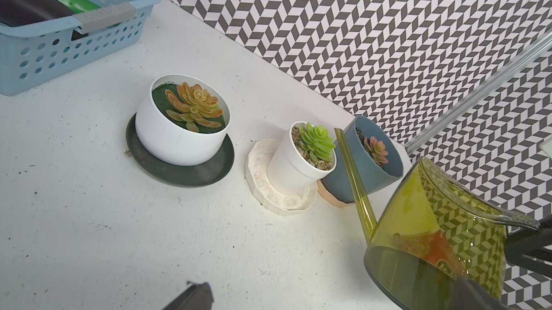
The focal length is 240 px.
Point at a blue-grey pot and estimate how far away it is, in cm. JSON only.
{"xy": [377, 177], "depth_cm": 44.1}
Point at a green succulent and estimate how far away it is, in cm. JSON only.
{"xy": [316, 141], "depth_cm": 38.4}
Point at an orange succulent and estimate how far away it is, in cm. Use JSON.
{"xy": [199, 107], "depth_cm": 29.8}
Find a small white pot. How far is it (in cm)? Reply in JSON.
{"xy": [180, 147], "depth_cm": 29.2}
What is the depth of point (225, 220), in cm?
32.5
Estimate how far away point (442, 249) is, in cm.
28.1
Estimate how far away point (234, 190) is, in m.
0.363
